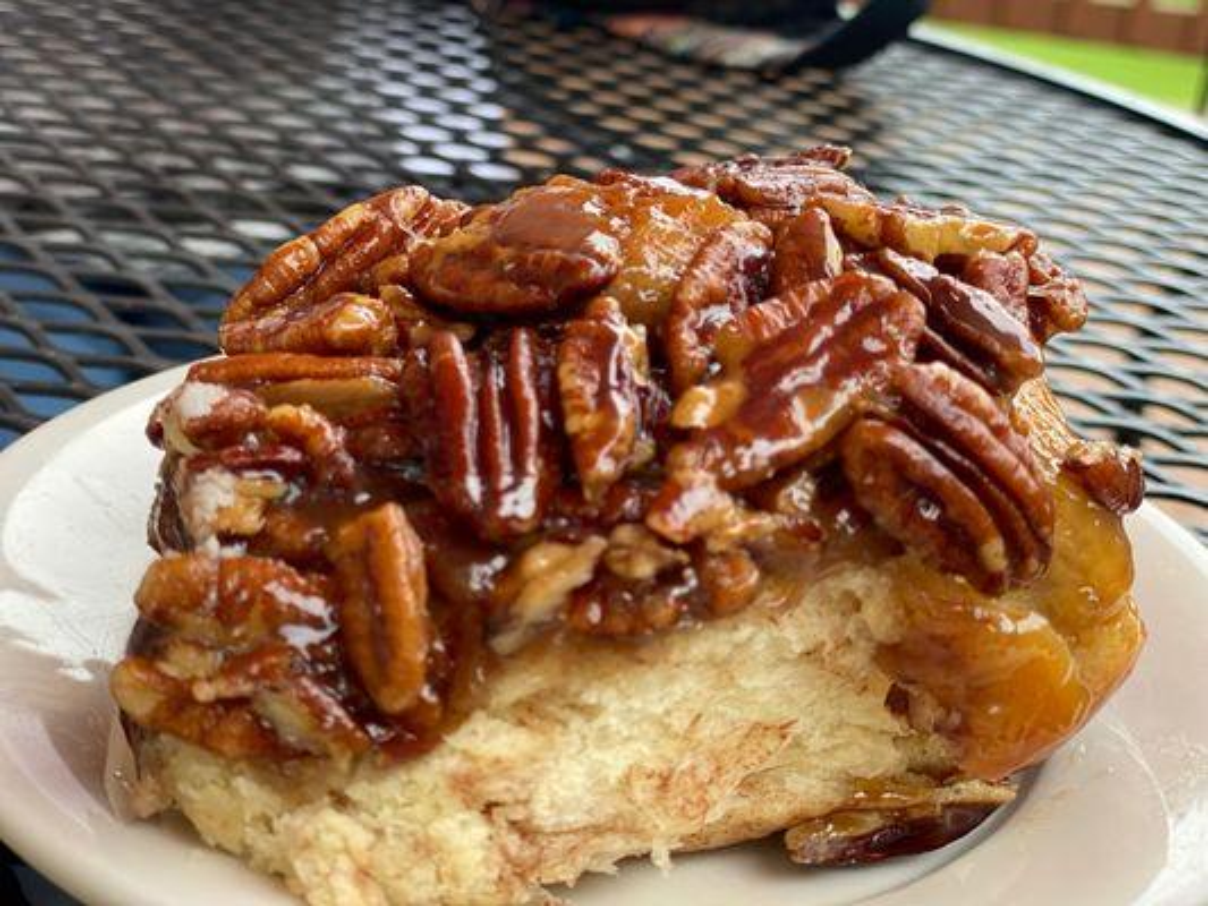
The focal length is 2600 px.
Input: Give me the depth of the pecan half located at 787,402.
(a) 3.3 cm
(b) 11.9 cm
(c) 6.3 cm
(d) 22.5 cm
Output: (d) 22.5 cm
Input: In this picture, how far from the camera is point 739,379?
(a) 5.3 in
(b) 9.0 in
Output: (b) 9.0 in
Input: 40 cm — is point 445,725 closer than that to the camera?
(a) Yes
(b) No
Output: (a) Yes
